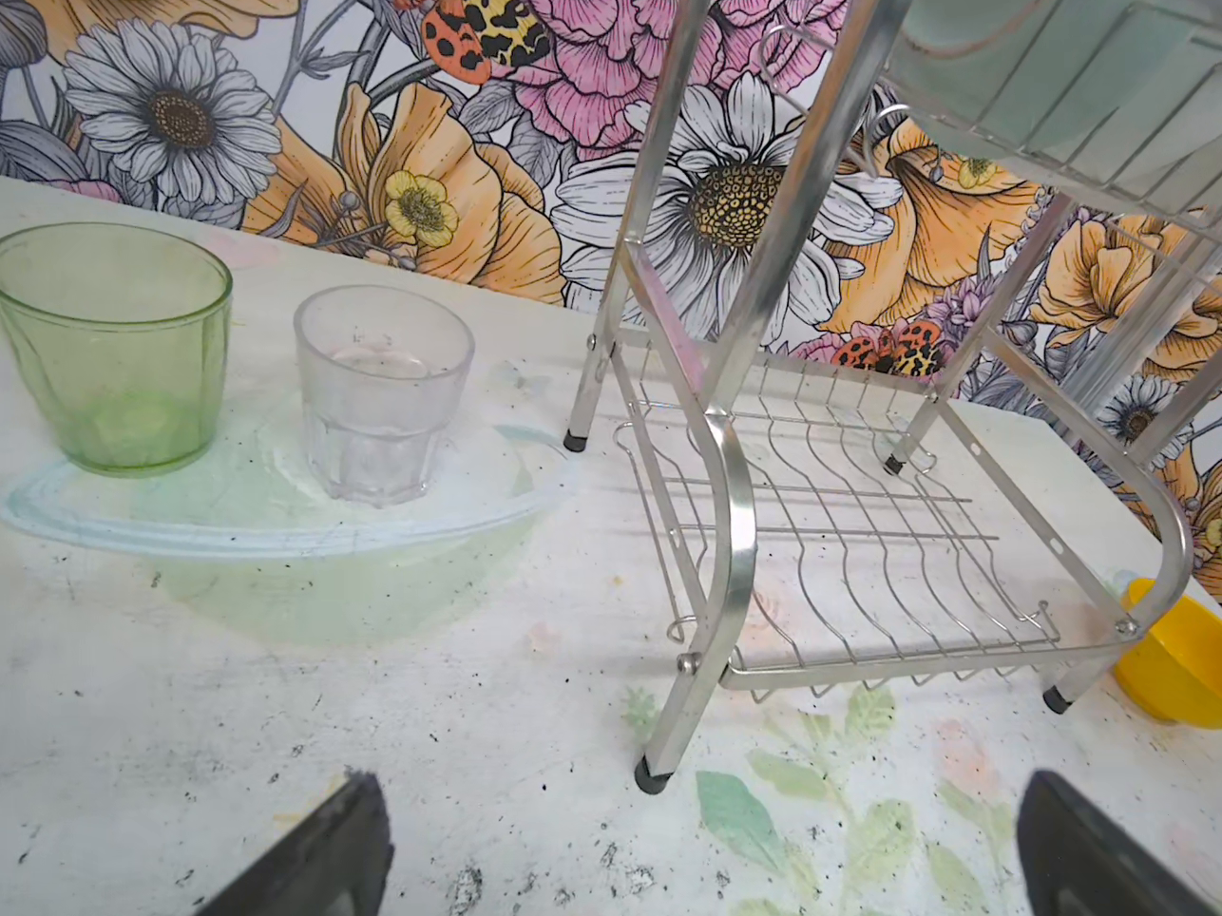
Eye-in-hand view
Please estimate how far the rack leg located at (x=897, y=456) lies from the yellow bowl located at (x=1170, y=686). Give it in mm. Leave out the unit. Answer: 259
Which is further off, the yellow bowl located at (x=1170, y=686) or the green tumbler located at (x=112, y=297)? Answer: yellow bowl
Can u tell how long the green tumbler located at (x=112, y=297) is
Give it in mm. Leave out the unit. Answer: 110
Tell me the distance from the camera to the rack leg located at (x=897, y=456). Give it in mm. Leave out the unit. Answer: 601
